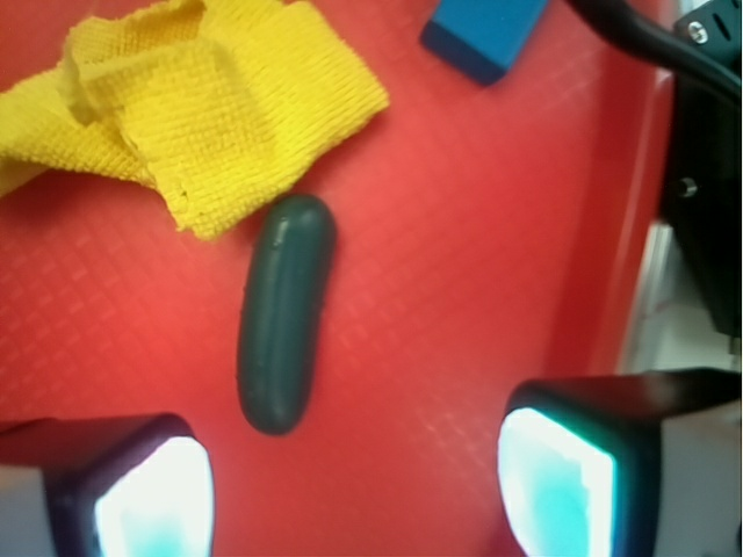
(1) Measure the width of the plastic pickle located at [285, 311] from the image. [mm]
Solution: Approximately 23 millimetres.
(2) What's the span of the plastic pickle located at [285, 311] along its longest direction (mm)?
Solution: Roughly 75 millimetres.
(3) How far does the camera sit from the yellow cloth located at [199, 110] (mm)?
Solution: About 83 millimetres from the camera.
